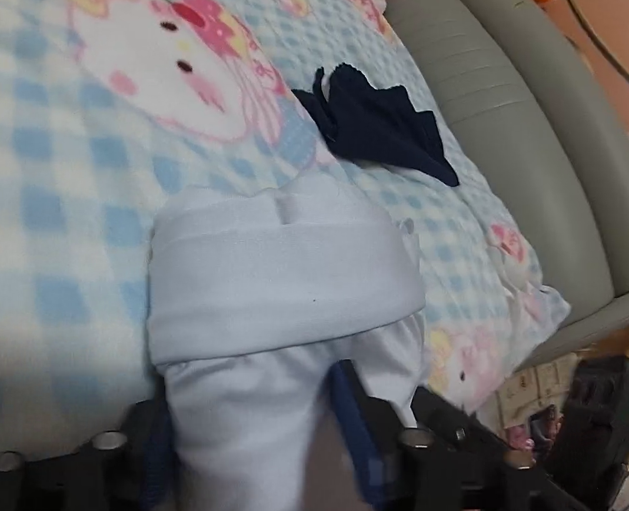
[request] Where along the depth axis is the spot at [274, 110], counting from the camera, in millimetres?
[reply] 254 mm
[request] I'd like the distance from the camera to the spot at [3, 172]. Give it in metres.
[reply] 0.079 m
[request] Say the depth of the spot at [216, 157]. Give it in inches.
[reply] 6.9 in
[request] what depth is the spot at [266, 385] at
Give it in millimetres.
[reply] 102 mm
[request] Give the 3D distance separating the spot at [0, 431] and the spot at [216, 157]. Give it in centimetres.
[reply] 15.3 cm
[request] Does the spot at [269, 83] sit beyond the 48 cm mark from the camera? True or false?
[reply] false
